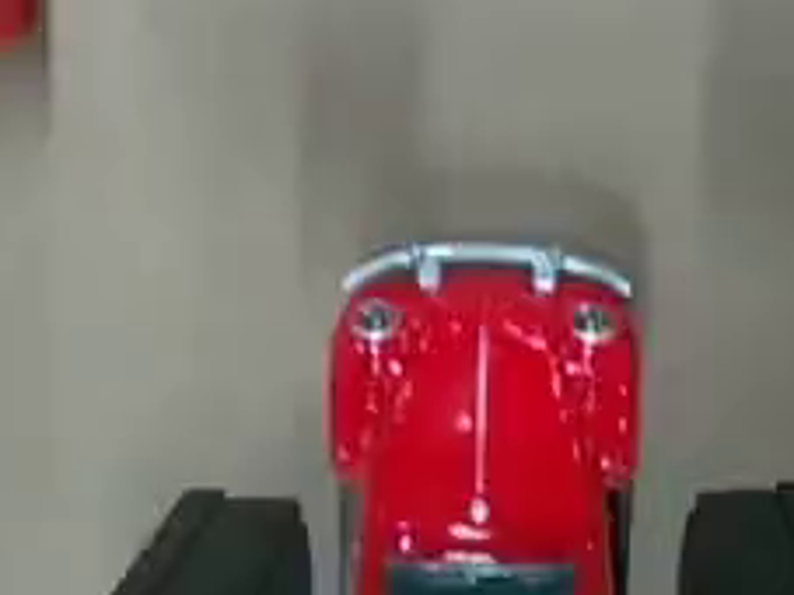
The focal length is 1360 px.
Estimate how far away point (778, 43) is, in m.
0.213
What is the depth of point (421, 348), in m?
0.171
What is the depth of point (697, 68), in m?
0.213
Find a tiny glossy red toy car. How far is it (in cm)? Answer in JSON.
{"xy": [484, 362], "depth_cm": 16.9}
